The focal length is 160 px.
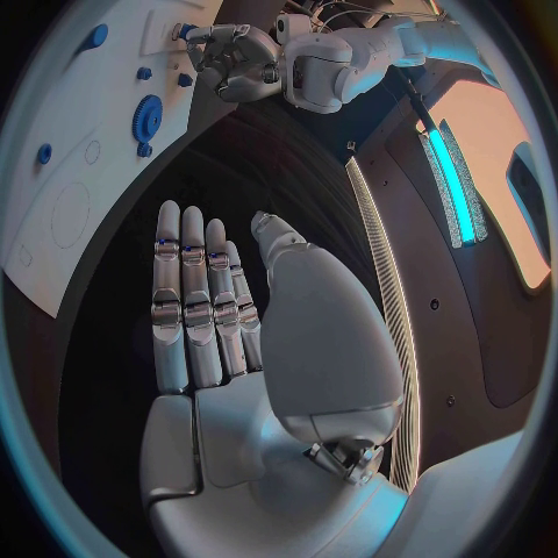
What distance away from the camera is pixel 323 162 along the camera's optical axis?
1.76m

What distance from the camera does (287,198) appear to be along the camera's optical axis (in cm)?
87.3

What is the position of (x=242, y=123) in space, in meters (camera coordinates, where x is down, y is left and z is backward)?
(-0.970, 0.252, -0.983)

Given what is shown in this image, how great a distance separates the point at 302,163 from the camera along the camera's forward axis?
1282 millimetres

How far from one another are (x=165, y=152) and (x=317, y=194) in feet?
3.74

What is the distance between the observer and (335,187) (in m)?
1.56

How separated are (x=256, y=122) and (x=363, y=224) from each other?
148.1 centimetres

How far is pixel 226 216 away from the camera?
1.833ft

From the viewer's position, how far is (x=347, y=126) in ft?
6.95

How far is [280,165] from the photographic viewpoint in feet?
3.31

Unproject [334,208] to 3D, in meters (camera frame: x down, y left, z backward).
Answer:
(-0.491, -0.520, -1.262)

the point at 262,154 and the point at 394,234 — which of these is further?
the point at 394,234

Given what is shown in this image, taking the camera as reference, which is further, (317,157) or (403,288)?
(317,157)

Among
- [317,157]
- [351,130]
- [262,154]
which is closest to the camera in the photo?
[262,154]

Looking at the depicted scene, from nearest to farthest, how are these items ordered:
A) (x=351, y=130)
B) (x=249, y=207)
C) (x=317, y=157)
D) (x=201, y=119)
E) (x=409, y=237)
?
(x=201, y=119)
(x=249, y=207)
(x=409, y=237)
(x=317, y=157)
(x=351, y=130)

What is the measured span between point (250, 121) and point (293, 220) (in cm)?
93.1

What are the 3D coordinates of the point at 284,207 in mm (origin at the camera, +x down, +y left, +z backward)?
(-309, -52, -815)

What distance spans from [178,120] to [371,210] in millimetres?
2088

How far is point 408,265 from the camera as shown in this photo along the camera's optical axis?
1122 mm

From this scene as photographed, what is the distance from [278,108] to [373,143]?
64.39 inches

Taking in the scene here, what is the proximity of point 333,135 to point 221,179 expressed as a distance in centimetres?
273.5

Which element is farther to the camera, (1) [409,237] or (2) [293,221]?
(1) [409,237]

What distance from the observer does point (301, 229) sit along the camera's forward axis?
83.2cm
